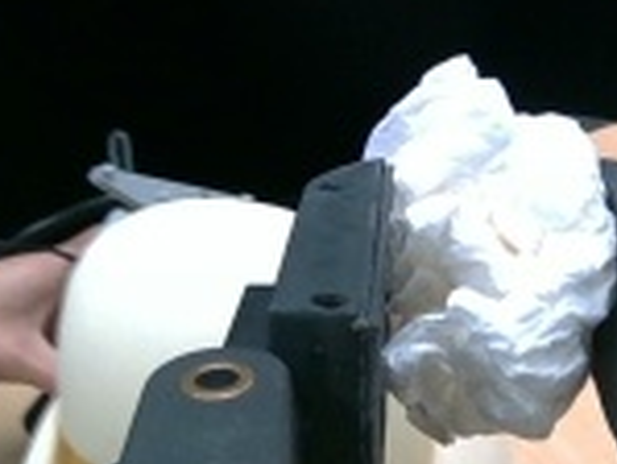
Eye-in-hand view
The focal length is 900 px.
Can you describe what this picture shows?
A black gripper is up against a crumpled white wad, with a rounded cream-coloured object and part of a person's hand on the left and a dark background behind.
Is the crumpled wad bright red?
No, the crumpled wad is white.
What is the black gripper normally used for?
It is normally used for grasping and holding objects.
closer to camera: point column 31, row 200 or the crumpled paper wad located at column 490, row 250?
crumpled paper wad located at column 490, row 250
